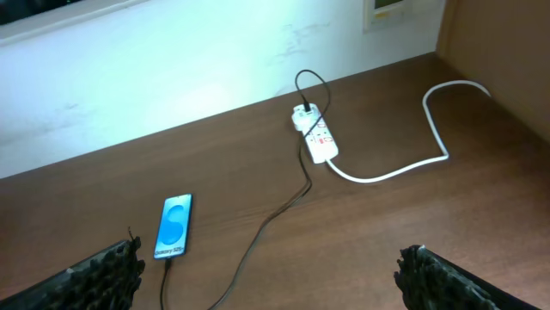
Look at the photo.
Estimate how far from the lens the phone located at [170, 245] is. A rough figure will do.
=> Looks like 24 inches.
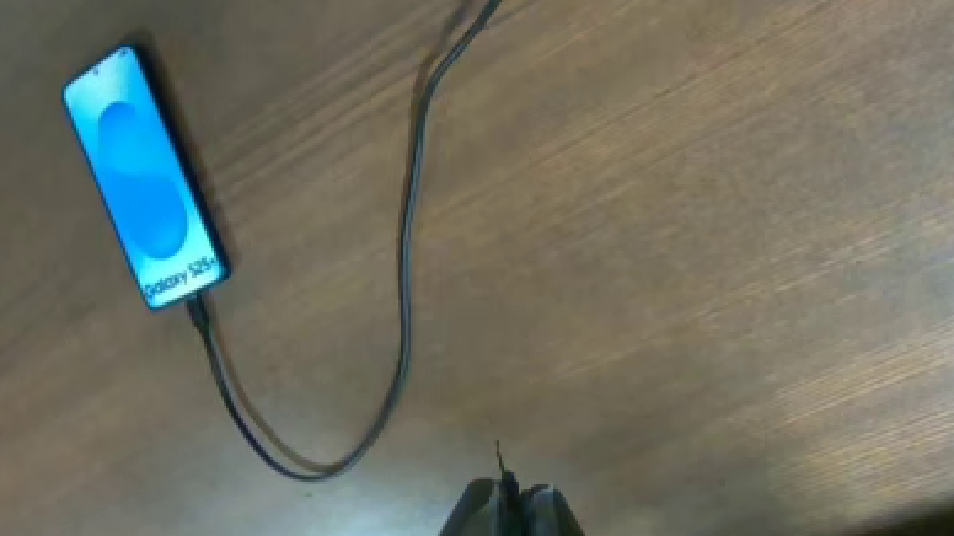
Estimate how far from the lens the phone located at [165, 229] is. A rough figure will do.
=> Looks like 20 inches.
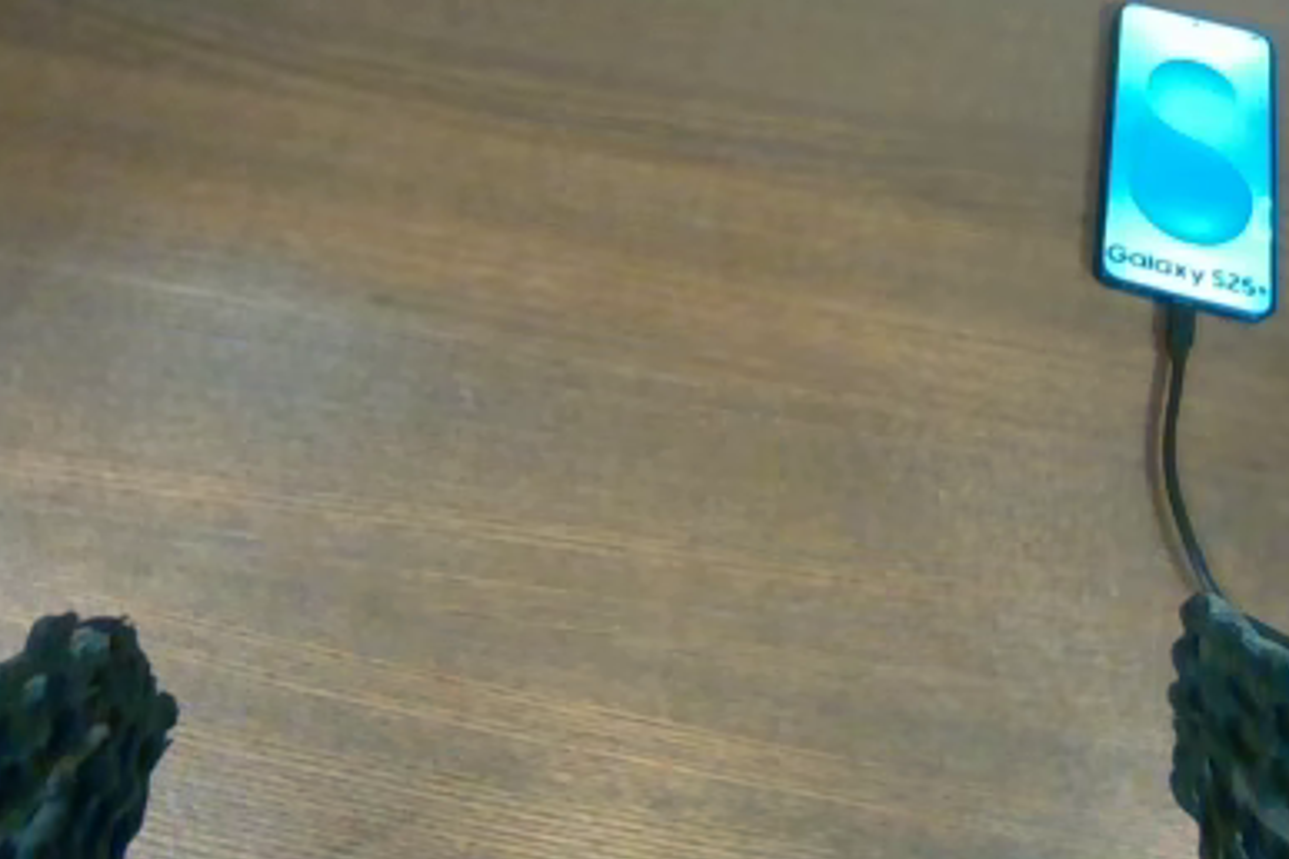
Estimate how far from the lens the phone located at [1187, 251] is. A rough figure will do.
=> Looks like 18 inches.
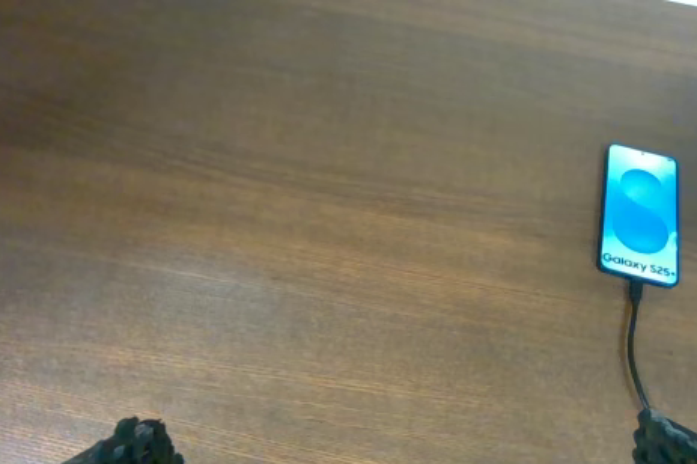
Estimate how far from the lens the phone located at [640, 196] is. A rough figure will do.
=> Looks like 19 inches.
